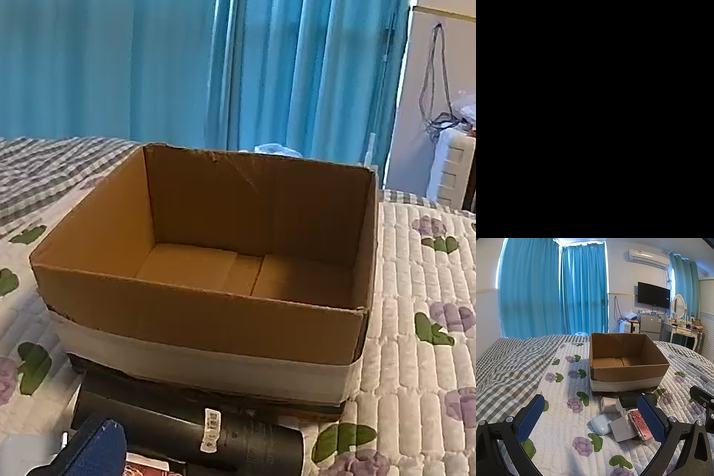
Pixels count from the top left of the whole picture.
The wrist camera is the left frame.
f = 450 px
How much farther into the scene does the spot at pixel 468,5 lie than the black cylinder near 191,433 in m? around 1.43 m
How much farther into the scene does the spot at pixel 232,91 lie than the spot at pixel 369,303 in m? around 2.03 m
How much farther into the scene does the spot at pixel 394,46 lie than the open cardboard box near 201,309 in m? around 1.69 m
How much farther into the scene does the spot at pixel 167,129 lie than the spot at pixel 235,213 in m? around 1.52 m
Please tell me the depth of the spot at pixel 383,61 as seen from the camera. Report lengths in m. around 2.00 m
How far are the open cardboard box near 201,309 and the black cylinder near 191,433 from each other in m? around 0.07 m
